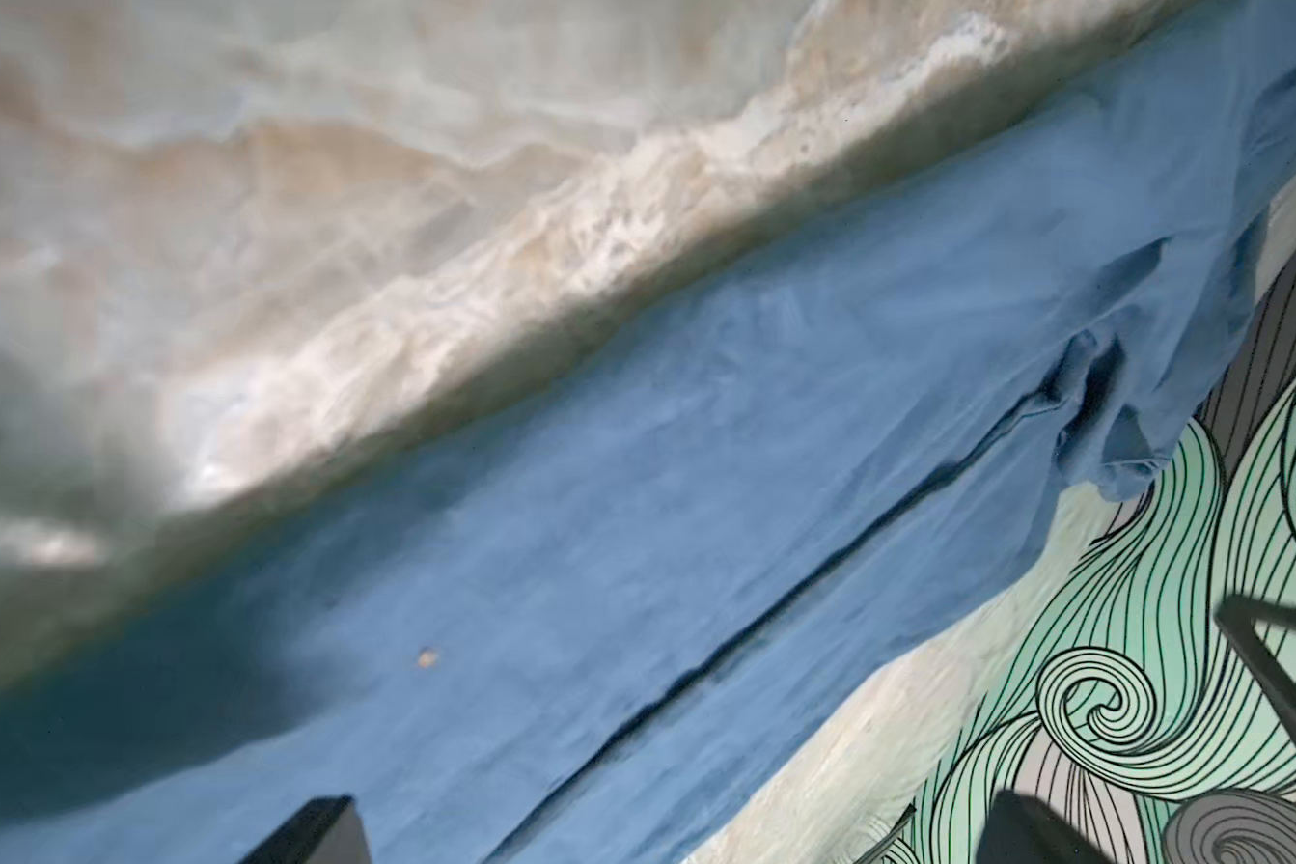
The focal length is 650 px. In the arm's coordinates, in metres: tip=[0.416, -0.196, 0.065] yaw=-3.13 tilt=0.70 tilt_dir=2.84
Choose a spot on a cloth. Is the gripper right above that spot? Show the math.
Cloth: pixel (548, 637)
Spot straight below the gripper: (522, 618)
Offset right in the picture ≈ 0.004 m
Offset up in the picture ≈ -0.009 m
Picture right, in the arm's axes = (cos(yaw), sin(yaw)) = (cos(-3.13), sin(-3.13)) = (-1.000, -0.012)
Picture up, in the arm's axes = (-sin(yaw), cos(yaw)) = (0.012, -1.000)
Move = offset right × picture right + offset up × picture up = 0.004 × (-1.000, -0.012) + (-0.009) × (0.012, -1.000) = (-0.004, 0.009) m
Goal = tip + move = (0.416, -0.196) + (-0.004, 0.009) = (0.412, -0.187) m
Length of the move = √((-0.004)² + 0.009²) = 0.010 m
Lined up (within 0.02 m)? 0.010 < 0.02, so yes
